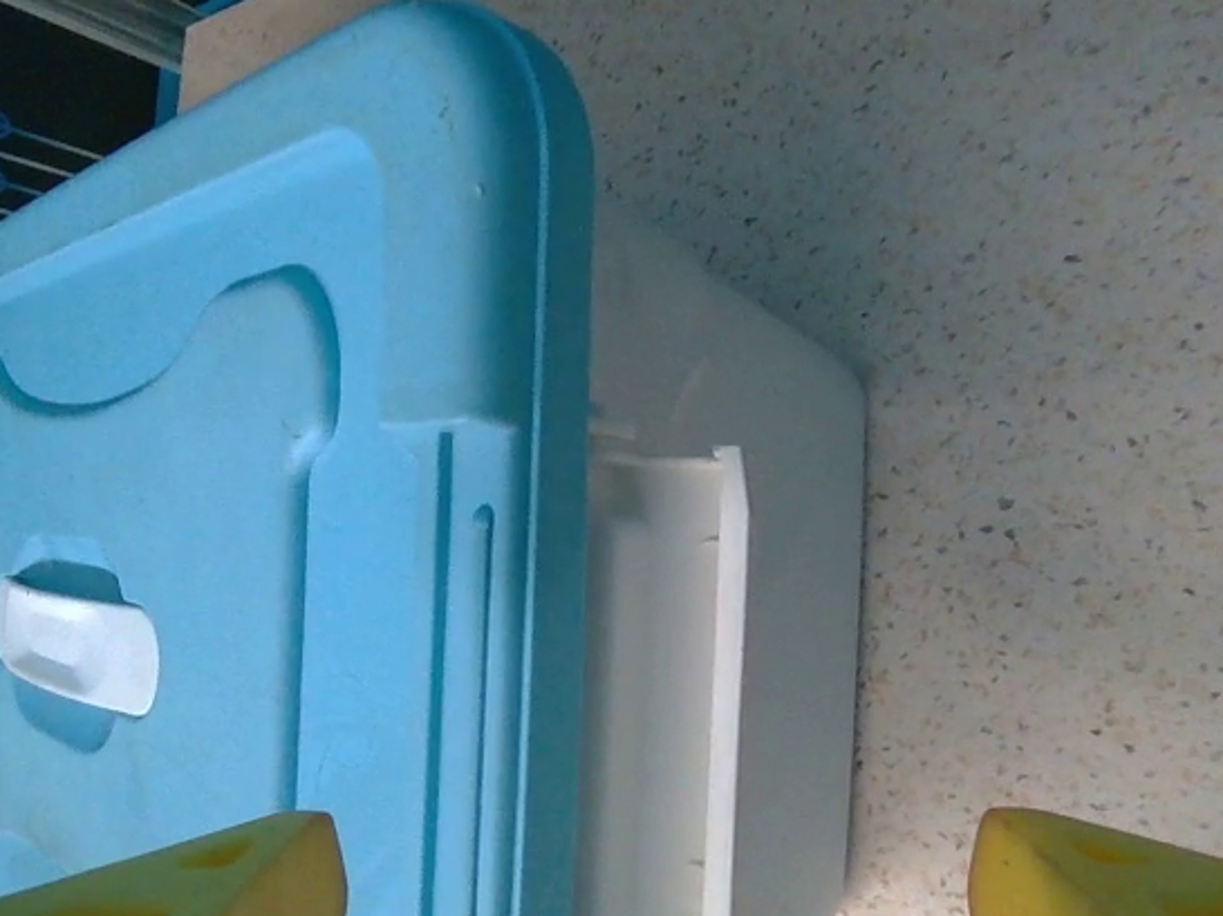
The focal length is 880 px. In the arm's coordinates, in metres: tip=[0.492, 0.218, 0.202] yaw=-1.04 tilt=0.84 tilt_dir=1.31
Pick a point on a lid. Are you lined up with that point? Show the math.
Lid: at (213, 431)
Where the gripper would land if lowered vertically: (1073, 705)
Gap right in the image ~ -0.114 m
Gap up in the image ~ 0.062 m
Image right, in the arm's axes = (cos(yaw), sin(yaw)) = (cos(-1.04), sin(-1.04)) = (0.506, -0.862)
Image up, in the arm's axes = (-sin(yaw), cos(yaw)) = (0.862, 0.506)
Move = gap right * image right + gap up * image up = -0.114 * (0.506, -0.862) + 0.062 * (0.862, 0.506) = (-0.004, 0.130) m
Goal = tip + move = (0.492, 0.218) + (-0.004, 0.130) = (0.488, 0.348) m
Length of the move = sqrt((-0.004)**2 + 0.130**2) = 0.130 m
Lined up (within 0.02 m)? 0.130 >= 0.02, so no
